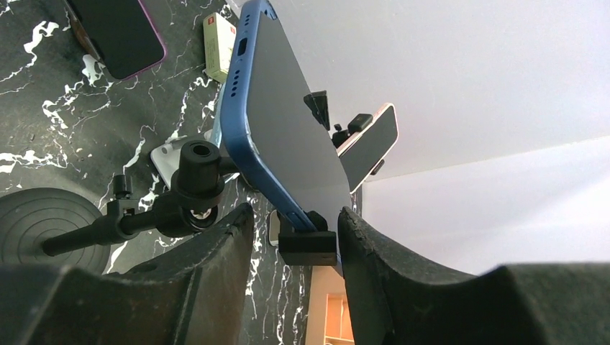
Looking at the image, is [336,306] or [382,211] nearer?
[336,306]

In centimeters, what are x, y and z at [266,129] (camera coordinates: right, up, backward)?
(-1.0, 1.4, -9.3)

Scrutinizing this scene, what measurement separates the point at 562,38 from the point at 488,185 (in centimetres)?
42.7

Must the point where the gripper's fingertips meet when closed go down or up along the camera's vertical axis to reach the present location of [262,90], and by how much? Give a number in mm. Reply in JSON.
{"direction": "up", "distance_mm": 44}

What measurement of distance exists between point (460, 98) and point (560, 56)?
0.699 ft

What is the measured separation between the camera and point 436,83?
0.774 m

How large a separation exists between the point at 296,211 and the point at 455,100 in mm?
842

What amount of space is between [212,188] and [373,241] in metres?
0.095

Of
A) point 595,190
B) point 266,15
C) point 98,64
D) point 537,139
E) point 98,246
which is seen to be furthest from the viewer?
point 537,139

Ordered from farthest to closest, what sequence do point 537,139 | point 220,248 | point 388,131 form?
point 537,139 → point 388,131 → point 220,248

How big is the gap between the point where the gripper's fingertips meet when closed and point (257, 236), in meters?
0.424

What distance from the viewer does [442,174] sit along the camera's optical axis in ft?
3.388

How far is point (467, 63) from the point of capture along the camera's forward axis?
0.720m

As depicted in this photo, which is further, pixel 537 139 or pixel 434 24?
pixel 537 139

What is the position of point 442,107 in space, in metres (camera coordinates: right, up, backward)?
(0.387, 0.184, -0.834)

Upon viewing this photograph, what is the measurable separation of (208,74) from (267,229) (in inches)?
11.67

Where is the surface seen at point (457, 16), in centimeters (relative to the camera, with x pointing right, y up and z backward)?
(32.4, 32.8, -63.2)

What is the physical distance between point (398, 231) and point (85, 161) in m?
0.882

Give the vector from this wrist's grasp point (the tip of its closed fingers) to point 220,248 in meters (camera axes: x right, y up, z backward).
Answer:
(-0.021, -0.004, 0.057)

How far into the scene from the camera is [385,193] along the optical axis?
43.23 inches

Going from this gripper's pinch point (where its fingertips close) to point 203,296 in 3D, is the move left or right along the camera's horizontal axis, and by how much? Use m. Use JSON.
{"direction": "left", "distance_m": 0.020}

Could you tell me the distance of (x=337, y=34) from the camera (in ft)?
2.258

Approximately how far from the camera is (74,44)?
348mm

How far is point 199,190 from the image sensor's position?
0.519ft

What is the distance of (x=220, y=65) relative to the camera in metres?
0.512

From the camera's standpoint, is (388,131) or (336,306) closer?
(388,131)

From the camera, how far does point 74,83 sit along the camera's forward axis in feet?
1.115
